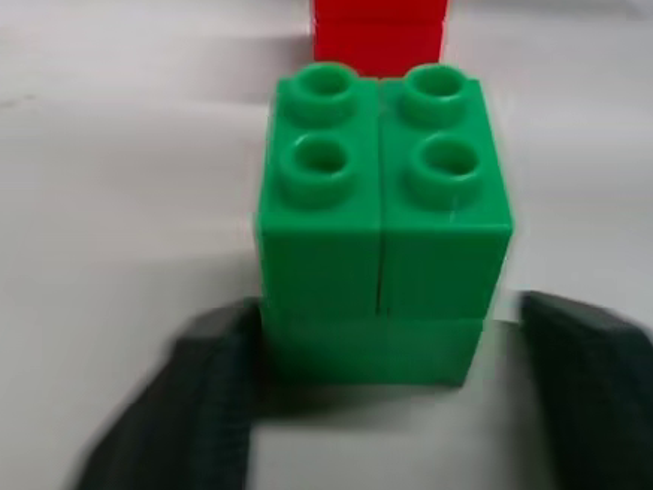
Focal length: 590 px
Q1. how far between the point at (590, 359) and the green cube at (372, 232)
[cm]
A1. 3.5 cm

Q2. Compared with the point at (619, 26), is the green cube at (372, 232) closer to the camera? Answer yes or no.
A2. Yes

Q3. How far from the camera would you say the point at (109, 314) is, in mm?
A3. 97 mm

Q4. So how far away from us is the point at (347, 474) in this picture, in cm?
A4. 8.0 cm

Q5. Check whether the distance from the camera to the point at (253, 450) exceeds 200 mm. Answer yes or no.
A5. No

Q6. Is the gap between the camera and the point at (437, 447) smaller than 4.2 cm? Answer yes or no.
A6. No

